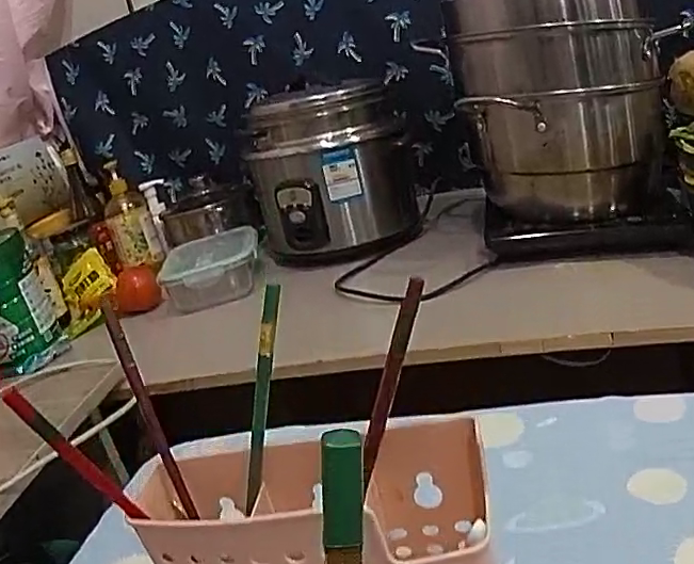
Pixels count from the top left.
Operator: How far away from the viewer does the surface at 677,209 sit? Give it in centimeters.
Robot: 80.9 centimeters
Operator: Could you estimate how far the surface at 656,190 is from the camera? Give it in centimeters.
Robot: 83.0 centimeters
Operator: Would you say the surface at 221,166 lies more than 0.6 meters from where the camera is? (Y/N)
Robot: Y
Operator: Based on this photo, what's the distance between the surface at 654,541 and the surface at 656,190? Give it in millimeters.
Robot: 576 millimeters
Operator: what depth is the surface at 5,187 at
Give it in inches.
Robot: 45.0 inches
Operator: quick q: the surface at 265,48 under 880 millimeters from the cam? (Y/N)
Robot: N
